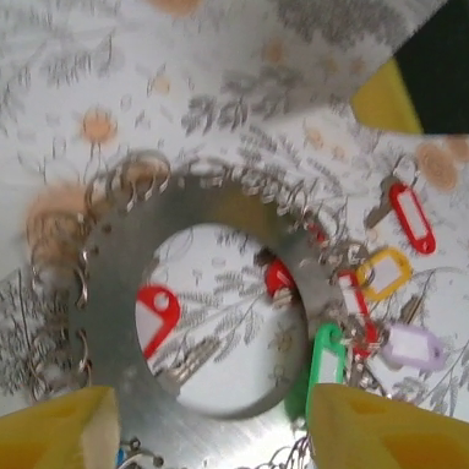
Q1. Moving left or right — which one takes the gripper away from the lilac tag @ (412,345)?
A1. Left

Q2. Can you tell me whether the yellow tag @ (387,272) or the red tag @ (414,223) is farther from the gripper's fingertips?
A2. The red tag

Q3. To land on the lilac tag @ (412,345), should the yellow tag @ (387,272) move up or down on screen?
A3. Down

